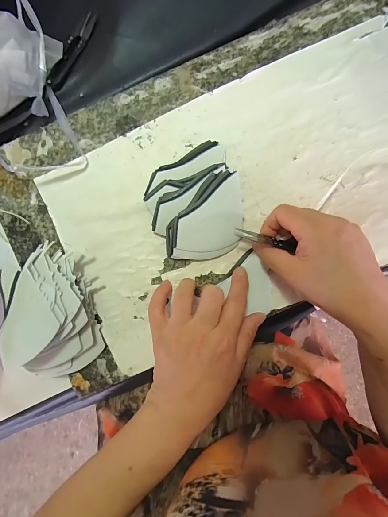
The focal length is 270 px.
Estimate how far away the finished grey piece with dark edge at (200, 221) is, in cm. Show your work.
Endpoints: (168, 257), (240, 186)
Actual span ≈ 10.9 cm
Apparent span = √((240 − 168)² + (257 − 186)²) = 101 px
Distance = focal length × actual span / apparent span = 270 × 10.9 / 101 = 29.1 cm
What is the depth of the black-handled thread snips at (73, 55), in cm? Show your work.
Endpoints: (94, 12), (50, 87)
Actual span ≈ 10.3 cm
Apparent span = √((94 − 50)² + (87 − 12)²) = 87 px
Distance = focal length × actual span / apparent span = 270 × 10.3 / 87 = 32.0 cm
